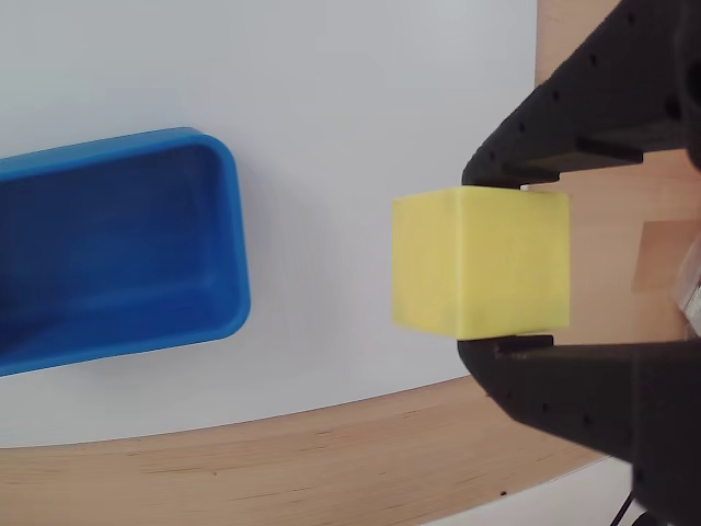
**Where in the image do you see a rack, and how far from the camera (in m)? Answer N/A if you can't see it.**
N/A

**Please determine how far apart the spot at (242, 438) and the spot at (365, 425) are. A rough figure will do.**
approx 0.09 metres

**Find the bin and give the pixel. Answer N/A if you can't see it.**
(110, 253)

